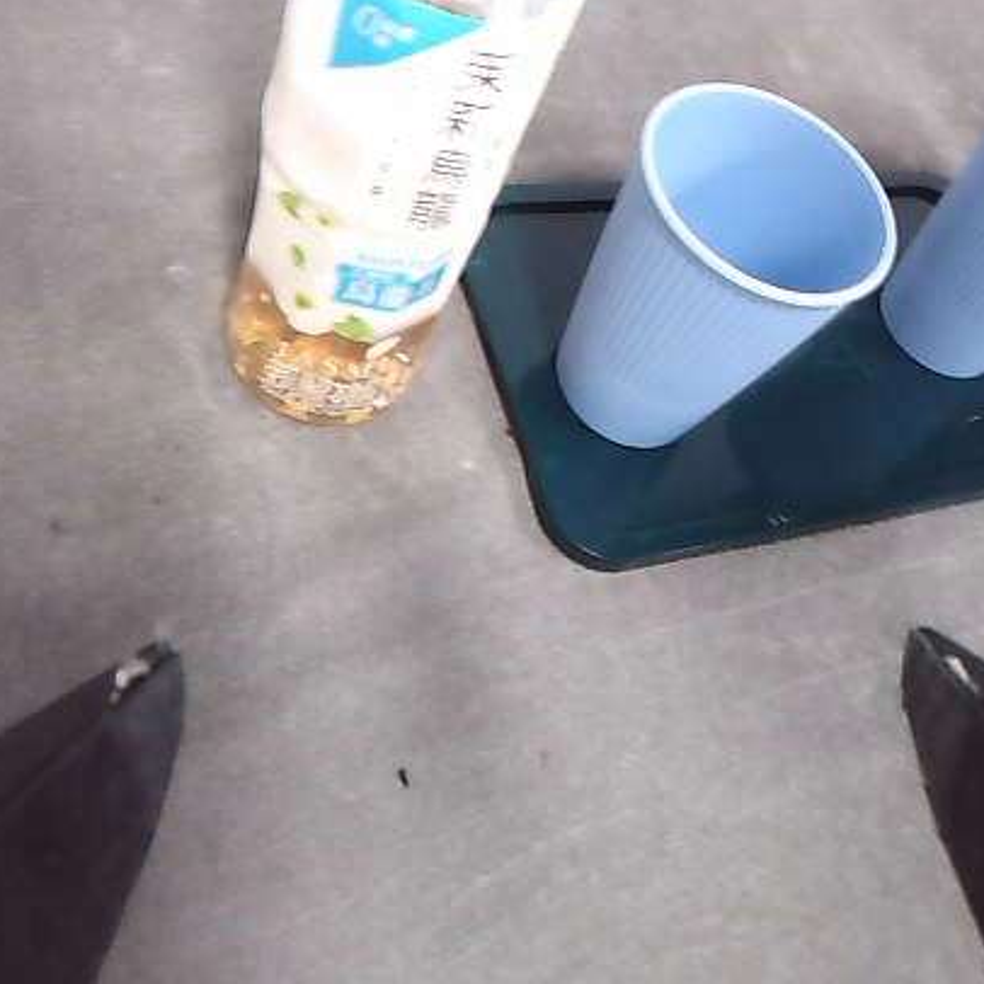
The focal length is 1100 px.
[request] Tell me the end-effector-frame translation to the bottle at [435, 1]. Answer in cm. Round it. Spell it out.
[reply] left: three centimetres, up: seven centimetres, forward: fifteen centimetres
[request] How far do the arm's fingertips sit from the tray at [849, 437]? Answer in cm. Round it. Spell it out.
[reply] thirty-two centimetres
